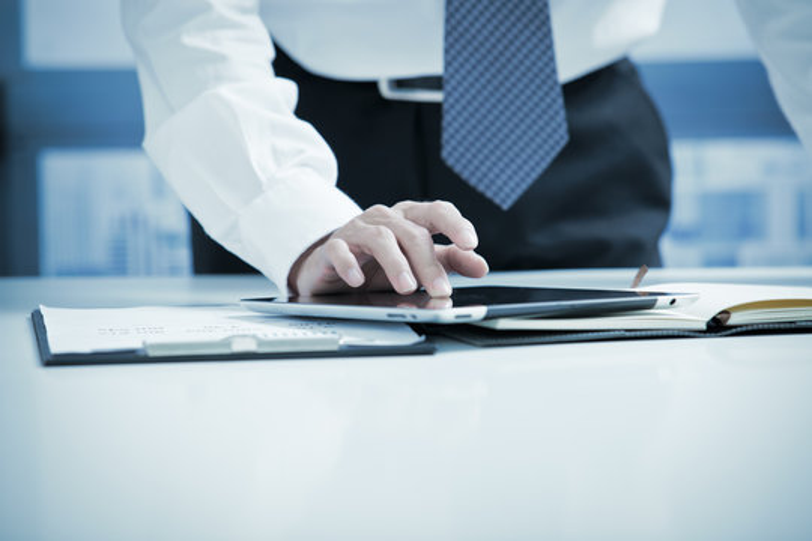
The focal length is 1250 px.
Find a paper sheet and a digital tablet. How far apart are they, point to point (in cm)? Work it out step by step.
Paper sheet: at (199, 326), depth ≈ 69.0 cm
Digital tablet: at (468, 304), depth ≈ 67.3 cm
Difference in the image plane ≈ 14.9 cm
Depth difference = 69.0 - 67.3 = 1.7 cm
Distance = √(difference in the image plane² + depth difference²) = √(14.9² + 1.7²) = 15.0 cm
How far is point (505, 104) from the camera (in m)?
1.03
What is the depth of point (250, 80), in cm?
99.4
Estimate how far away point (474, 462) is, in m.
0.47
